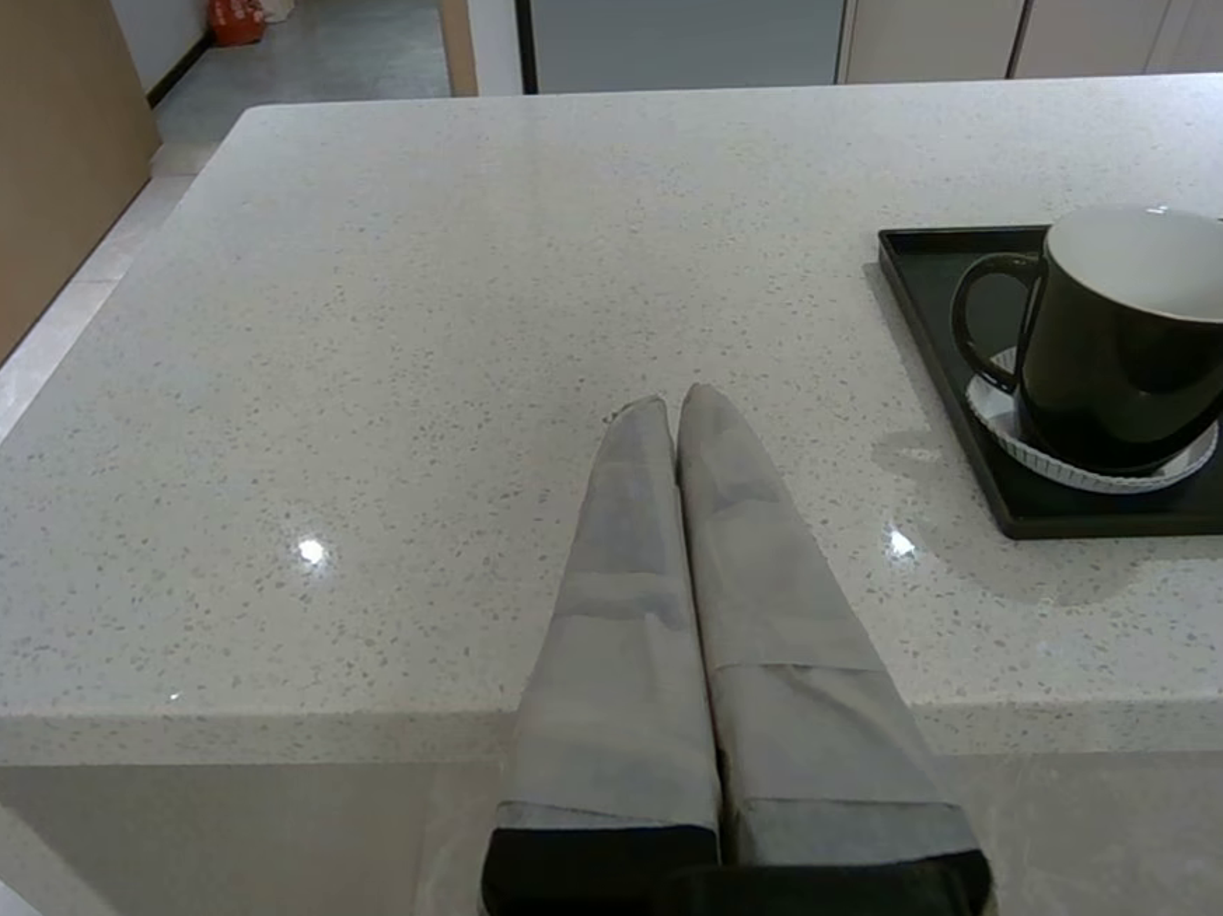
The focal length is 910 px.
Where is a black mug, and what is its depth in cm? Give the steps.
Location: (1164, 290)
Opposite edges: (1062, 217), (1209, 423)
Size in pixels = sqrt((1209 - 1062)**2 + (423 - 217)**2) = 253 px
True size ~ 10.2 cm
Distance = focal length * true size / size in pixels = 910 * 10.2 / 253 = 36.7 cm
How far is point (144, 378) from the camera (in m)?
0.495
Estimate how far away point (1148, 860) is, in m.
1.125
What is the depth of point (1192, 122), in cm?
68.9
